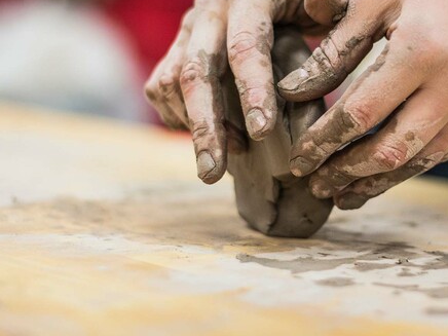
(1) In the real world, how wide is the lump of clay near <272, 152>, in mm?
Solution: 65 mm
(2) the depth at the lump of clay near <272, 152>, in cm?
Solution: 67.3 cm
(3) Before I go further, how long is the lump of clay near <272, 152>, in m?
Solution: 0.120 m
